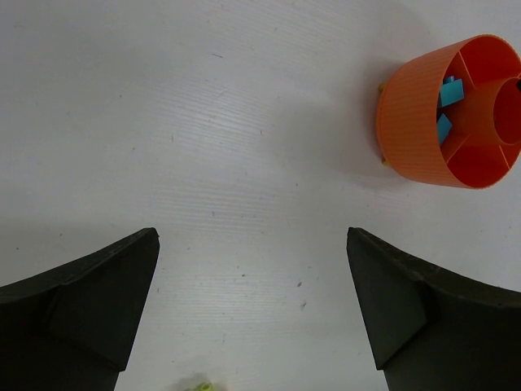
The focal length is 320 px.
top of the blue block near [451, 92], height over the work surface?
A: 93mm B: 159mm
A: 93mm

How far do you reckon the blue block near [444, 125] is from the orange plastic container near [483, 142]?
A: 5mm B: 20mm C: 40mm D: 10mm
C: 40mm

